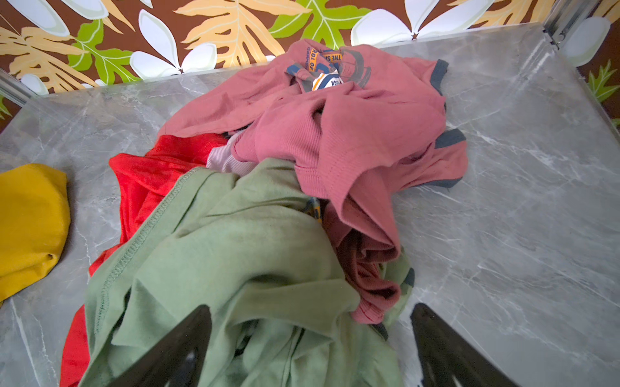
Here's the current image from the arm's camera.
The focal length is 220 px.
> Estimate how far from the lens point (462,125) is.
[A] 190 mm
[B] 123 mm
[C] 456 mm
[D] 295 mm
[D]
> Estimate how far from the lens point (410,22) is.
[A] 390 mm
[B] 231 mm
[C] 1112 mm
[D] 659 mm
[A]
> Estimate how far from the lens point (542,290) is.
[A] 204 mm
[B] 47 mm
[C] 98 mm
[A]
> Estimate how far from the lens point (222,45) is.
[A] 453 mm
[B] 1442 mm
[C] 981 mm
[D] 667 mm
[A]
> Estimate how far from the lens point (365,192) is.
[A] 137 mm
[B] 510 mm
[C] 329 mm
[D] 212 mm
[A]
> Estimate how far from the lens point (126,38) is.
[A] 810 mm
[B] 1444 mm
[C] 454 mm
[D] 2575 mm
[C]
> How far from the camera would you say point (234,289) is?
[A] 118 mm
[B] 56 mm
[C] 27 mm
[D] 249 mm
[A]
